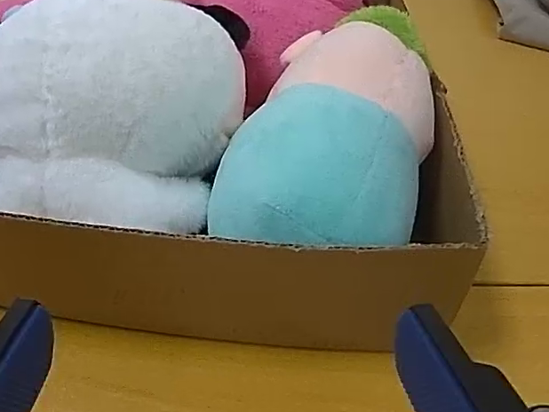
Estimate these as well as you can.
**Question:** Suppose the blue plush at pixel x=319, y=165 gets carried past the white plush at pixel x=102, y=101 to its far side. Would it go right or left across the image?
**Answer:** left

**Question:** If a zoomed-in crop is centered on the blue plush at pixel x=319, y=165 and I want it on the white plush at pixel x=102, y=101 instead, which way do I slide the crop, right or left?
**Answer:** left

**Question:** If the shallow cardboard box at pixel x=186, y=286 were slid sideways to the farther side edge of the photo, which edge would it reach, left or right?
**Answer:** right

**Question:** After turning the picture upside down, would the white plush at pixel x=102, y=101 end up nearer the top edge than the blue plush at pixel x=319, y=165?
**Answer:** no

